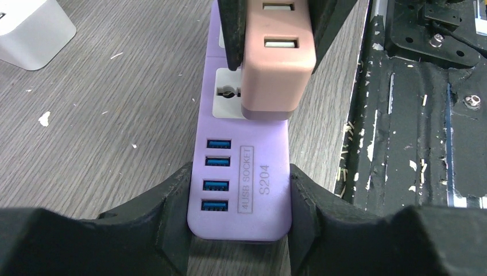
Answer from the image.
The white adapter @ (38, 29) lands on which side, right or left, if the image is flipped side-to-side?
Right.
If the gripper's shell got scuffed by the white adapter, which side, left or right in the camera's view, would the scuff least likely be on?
Right.
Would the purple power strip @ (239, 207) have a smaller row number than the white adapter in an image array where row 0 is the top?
No.
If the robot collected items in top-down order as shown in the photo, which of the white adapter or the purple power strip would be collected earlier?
The white adapter.
